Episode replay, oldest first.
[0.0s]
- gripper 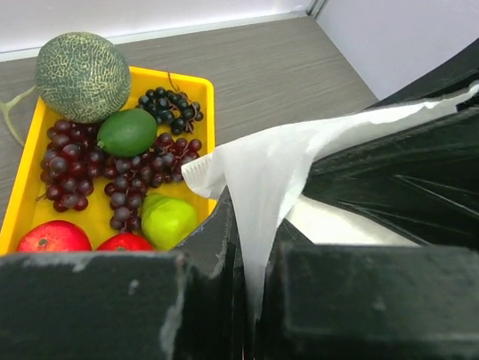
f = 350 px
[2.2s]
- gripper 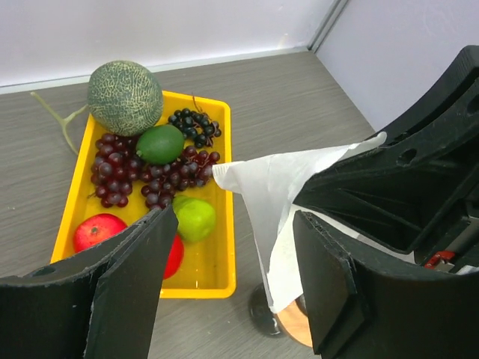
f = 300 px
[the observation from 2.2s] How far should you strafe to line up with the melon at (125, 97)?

left by 16.4 centimetres

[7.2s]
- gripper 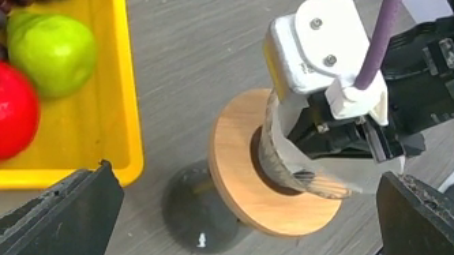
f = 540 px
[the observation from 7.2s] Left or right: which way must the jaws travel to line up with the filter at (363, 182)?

right

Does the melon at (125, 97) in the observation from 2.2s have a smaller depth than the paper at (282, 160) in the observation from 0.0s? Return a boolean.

false

